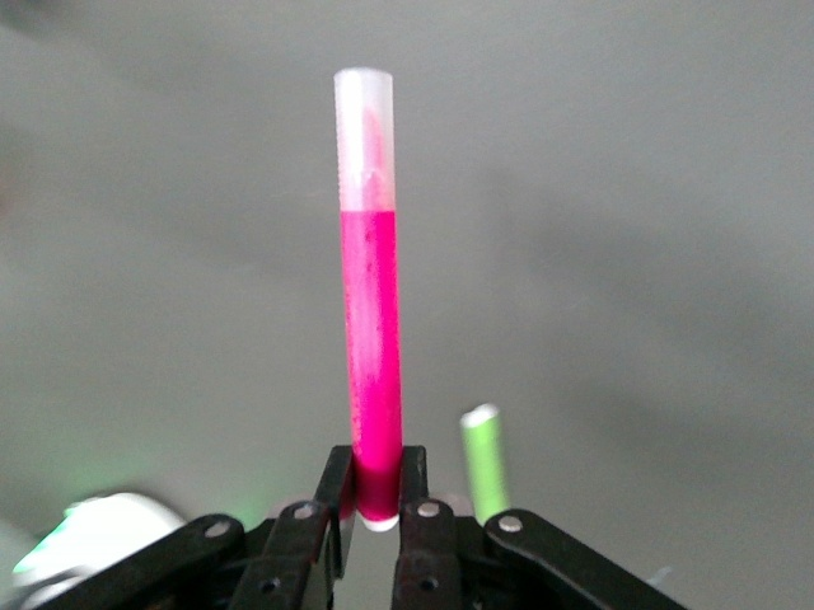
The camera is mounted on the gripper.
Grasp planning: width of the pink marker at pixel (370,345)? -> 1.5 centimetres
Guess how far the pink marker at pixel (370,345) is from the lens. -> 13.8 centimetres
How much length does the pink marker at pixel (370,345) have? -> 13.0 centimetres
